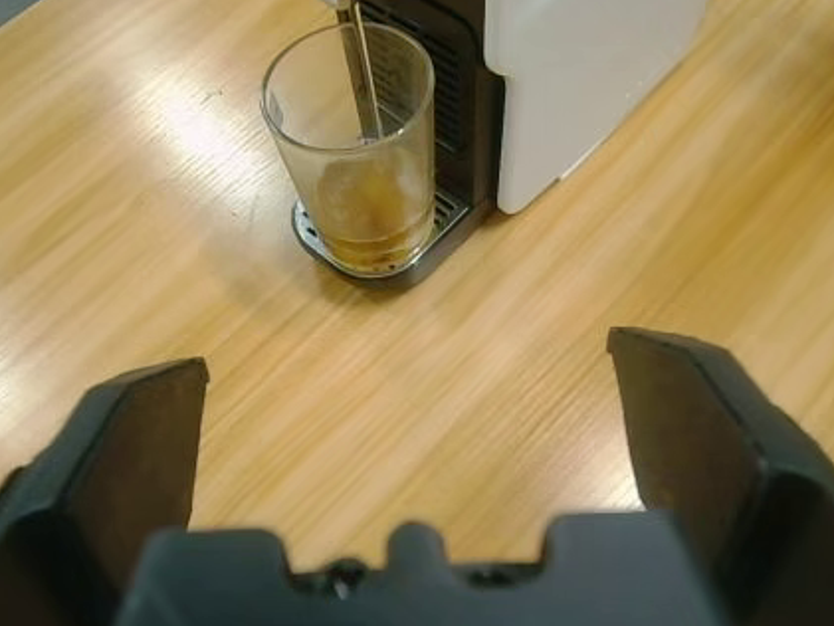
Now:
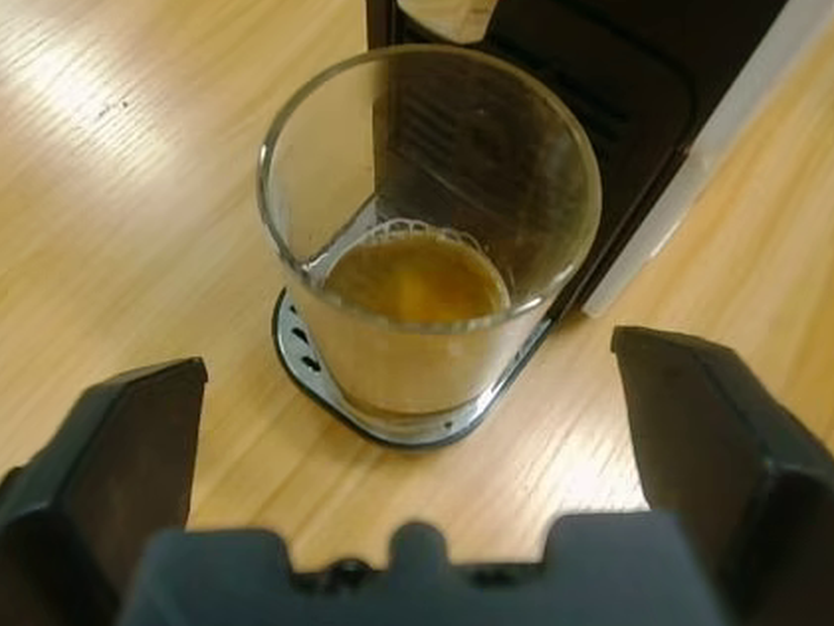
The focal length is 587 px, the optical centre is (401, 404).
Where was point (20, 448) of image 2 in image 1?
[139, 292]
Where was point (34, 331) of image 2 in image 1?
[152, 228]
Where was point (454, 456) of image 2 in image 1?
[405, 303]
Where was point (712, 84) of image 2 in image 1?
[476, 23]
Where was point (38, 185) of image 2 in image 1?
[161, 144]
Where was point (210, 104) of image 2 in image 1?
hidden
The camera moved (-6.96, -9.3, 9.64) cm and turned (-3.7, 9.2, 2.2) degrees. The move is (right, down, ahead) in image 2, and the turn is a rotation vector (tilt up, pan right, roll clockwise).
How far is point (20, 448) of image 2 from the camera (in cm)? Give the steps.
Match in image 1: (139, 292)
Lens distortion: small
Without the rotation = (139, 292) rotated by (3.7, -9.2, -2.2) degrees = (5, 253)
Parallax in y = 253 − 448 = -195 px
Pixels from centre = 253 − 404 = -151 px
Depth = (focal length × move down − pixels from centre × move ahead) ÷ parallax = (587 × (-9.3) − (-151) × 9.64) ÷ (-195) = (-5459.1 − (-1455.64)) ÷ (-195) = -4003.46 ÷ (-195) = 20.5 cm
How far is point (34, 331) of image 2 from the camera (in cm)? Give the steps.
Match in image 1: (152, 228)
Lens distortion: small
Without the rotation = (152, 228) rotated by (3.7, -9.2, -2.2) degrees = (16, 181)
Parallax in y = 181 − 331 = -150 px
Pixels from centre = 181 − 404 = -223 px
Depth = (focal length × move down − pixels from centre × move ahead) ÷ parallax = (587 × (-9.3) − (-223) × 9.64) ÷ (-150) = (-5459.1 − (-2149.72)) ÷ (-150) = -3309.38 ÷ (-150) = 22.1 cm
